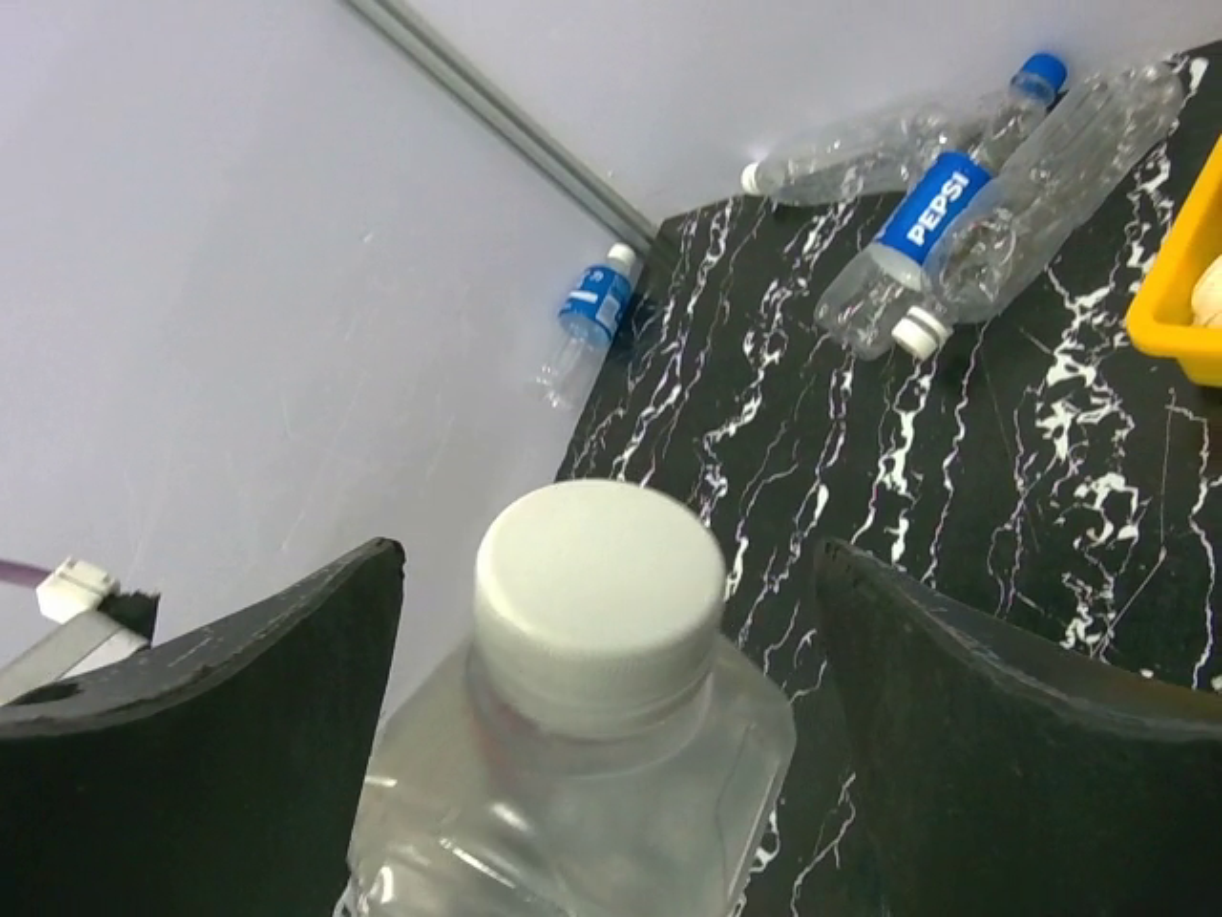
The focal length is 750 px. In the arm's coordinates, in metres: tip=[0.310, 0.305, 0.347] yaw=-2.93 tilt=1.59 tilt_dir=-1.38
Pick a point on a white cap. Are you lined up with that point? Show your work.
White cap: at (919, 333)
Where the gripper would land if lowered vertically: (1160, 863)
Error right in the picture ~ 0.011 m (measured in the arm's xy plane; from this camera angle, the point appears left of the landing spot)
Error up in the picture ~ 0.307 m
Picture right, in the arm's axes = (cos(yaw), sin(yaw)) = (cos(-2.93), sin(-2.93)) = (-0.978, -0.210)
Picture up, in the arm's axes = (-sin(yaw), cos(yaw)) = (0.210, -0.978)
Move = error right * picture right + error up * picture up = 0.011 * (-0.978, -0.210) + 0.307 * (0.210, -0.978) = (0.054, -0.303) m
Target = tip + move = (0.310, 0.305) + (0.054, -0.303) = (0.364, 0.002) m
Distance to move = sqrt(0.054**2 + (-0.303)**2) = 0.308 m
Lined up (within 0.02 m)? 0.308 >= 0.02, so no
